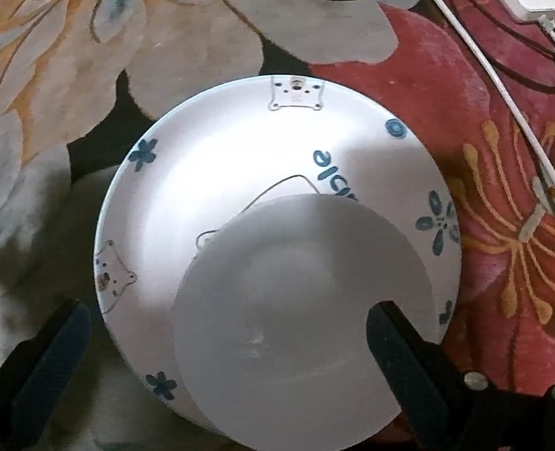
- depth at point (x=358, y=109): 17.5 centimeters
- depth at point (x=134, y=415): 20.3 centimeters
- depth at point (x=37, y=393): 6.5 centimeters
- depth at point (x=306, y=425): 13.9 centimeters
